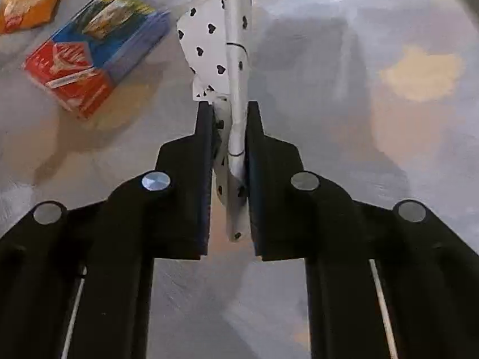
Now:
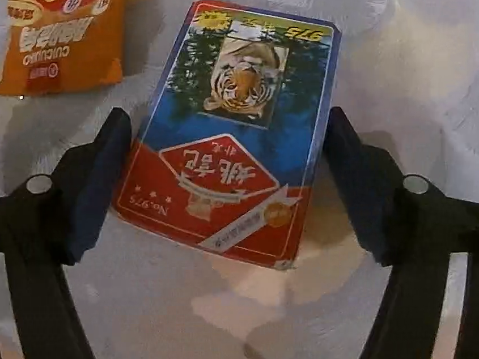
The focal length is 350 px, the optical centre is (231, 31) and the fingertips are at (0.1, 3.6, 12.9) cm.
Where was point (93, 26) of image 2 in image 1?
[40, 2]
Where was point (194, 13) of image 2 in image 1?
out of view
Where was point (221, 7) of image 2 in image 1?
out of view
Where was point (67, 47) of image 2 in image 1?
[28, 10]
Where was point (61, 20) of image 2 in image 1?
out of view
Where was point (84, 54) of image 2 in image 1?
[34, 13]
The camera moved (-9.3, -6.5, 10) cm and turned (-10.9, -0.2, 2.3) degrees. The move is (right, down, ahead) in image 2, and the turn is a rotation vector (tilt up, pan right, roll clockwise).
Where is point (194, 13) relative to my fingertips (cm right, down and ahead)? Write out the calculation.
Match in image 1: out of view, so can't triangulate
Depth by eye ≈ 13.5 cm
Right of the camera = (x - centre x) × depth / focal length = (194 - 231) × 13.5 / 350 = -1.4 cm
Down from the camera = (y - centre y) × depth / focal length = (13 - 31) × 13.5 / 350 = -0.7 cm
Offset = (right, down, depth) - fingertips = (-1.4, -0.7, 13.5) - (0.1, 3.6, 12.9) = (-1.5, -4.3, 0.6) cm
Between the fingers? no
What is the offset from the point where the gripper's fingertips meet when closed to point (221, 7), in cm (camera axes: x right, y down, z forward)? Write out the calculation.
Match in image 1: out of view, so can't triangulate
Depth by eye ≈ 13.6 cm
Right of the camera = (x - centre x) × depth / focal length = (221 - 231) × 13.6 / 350 = -0.4 cm
Down from the camera = (y - centre y) × depth / focal length = (7 - 31) × 13.6 / 350 = -0.9 cm
Offset = (right, down, depth) - fingertips = (-0.4, -0.9, 13.6) - (0.1, 3.6, 12.9) = (-0.5, -4.5, 0.7) cm
Between the fingers? no
